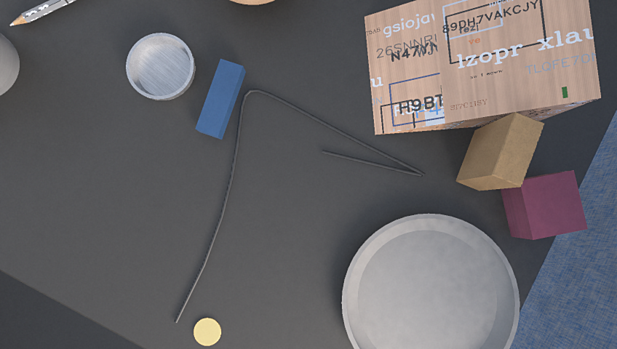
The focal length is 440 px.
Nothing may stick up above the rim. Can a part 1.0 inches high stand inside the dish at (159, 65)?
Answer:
no
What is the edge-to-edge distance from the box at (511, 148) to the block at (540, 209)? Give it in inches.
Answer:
0.6
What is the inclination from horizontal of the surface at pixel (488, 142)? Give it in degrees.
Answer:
90
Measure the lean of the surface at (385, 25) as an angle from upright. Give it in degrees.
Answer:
59
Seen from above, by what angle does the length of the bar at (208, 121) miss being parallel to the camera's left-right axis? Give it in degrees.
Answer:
71
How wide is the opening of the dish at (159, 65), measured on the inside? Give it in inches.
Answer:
2.1
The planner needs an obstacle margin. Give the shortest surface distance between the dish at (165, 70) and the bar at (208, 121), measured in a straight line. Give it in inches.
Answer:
0.7
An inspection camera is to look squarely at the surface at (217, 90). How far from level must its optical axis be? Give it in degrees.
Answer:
90
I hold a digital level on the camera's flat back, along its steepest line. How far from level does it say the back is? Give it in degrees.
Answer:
4
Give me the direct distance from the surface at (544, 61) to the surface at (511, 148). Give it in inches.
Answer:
2.9
